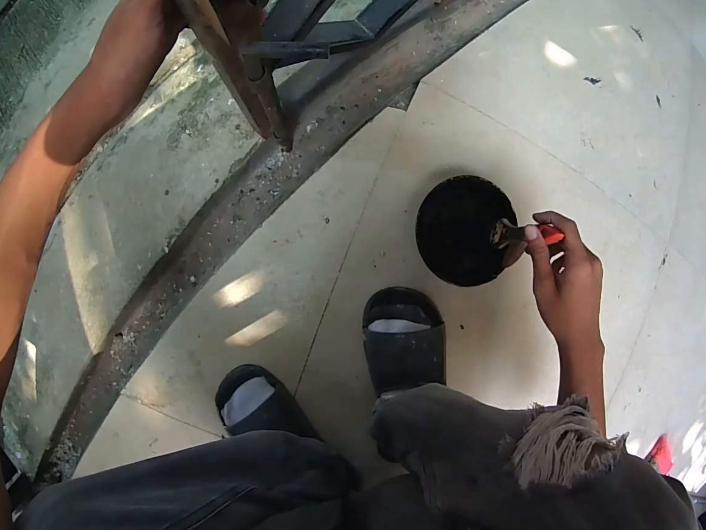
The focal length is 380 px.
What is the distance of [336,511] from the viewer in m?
0.367

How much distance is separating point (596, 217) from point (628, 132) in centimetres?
20.9

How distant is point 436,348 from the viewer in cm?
48.8

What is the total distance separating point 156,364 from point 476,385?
1.631 ft

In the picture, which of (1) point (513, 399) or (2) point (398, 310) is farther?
(1) point (513, 399)

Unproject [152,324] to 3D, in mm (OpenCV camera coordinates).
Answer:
(-334, 92, 553)

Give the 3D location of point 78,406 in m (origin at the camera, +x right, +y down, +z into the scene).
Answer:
(-0.551, 0.263, 0.552)

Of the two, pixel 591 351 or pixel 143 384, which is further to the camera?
pixel 143 384

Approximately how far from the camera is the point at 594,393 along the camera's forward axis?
1.035 feet

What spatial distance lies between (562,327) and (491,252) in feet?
0.571

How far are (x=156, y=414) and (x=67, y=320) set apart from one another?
0.749 ft

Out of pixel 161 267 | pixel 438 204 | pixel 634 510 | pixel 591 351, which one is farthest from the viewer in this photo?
pixel 161 267

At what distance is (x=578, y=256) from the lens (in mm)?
299

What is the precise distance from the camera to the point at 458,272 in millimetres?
475

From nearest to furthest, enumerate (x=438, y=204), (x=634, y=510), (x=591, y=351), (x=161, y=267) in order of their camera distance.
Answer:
1. (x=634, y=510)
2. (x=591, y=351)
3. (x=438, y=204)
4. (x=161, y=267)

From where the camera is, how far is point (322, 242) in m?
0.503

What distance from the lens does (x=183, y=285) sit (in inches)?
21.84

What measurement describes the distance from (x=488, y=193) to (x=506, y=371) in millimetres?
291

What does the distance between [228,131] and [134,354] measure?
1.275 feet

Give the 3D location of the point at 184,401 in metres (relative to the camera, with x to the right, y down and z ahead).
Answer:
(-0.259, 0.199, 0.499)

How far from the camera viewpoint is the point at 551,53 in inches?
20.27

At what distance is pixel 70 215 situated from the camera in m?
0.508

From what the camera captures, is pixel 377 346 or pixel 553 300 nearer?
pixel 553 300
